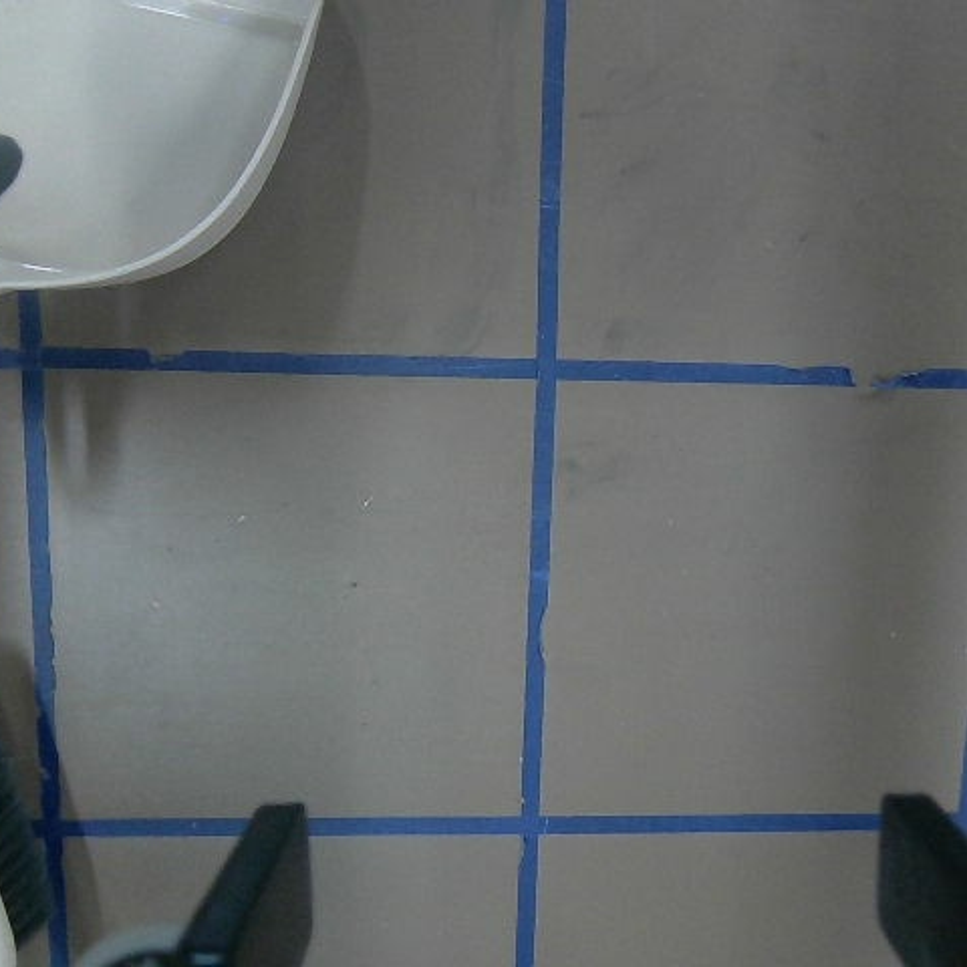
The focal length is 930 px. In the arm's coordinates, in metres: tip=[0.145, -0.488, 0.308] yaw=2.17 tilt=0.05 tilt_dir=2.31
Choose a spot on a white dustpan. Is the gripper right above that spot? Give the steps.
White dustpan: at (148, 109)
Going straight down, the gripper lands at: (514, 547)
Offset right in the picture ≈ -0.165 m
Offset up in the picture ≈ 0.209 m
Picture right, in the arm's axes = (cos(yaw), sin(yaw)) = (cos(2.17), sin(2.17)) = (-0.564, 0.826)
Picture up, in the arm's axes = (-sin(yaw), cos(yaw)) = (-0.826, -0.564)
Move = offset right × picture right + offset up × picture up = -0.165 × (-0.564, 0.826) + 0.209 × (-0.826, -0.564) = (-0.080, -0.254) m
Target = tip + move = (0.145, -0.488) + (-0.080, -0.254) = (0.065, -0.742) m
Length of the move = √((-0.080)² + (-0.254)²) = 0.266 m
Lined up (within 0.02 m)? 0.266 ≥ 0.02, so no
